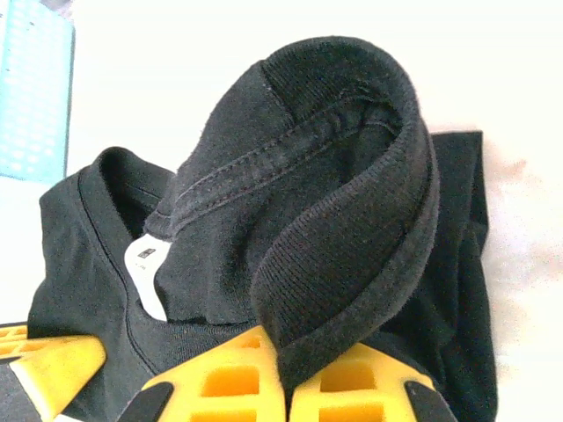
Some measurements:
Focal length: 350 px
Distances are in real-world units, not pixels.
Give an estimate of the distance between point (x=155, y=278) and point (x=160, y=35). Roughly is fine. 13 inches.
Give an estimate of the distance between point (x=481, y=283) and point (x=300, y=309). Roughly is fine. 5 inches.
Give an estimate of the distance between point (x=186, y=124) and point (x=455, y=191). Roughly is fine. 9 inches.
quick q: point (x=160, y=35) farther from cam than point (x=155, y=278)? Yep.
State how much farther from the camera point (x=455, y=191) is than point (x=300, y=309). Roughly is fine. 4 inches.
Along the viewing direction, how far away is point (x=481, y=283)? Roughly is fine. 6 inches.
